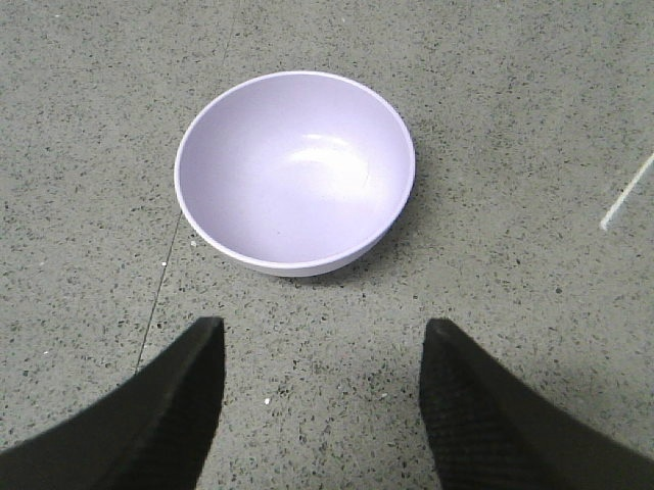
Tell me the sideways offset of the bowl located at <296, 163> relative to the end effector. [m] 0.018 left
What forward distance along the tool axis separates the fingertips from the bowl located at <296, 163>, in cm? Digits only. 23.0
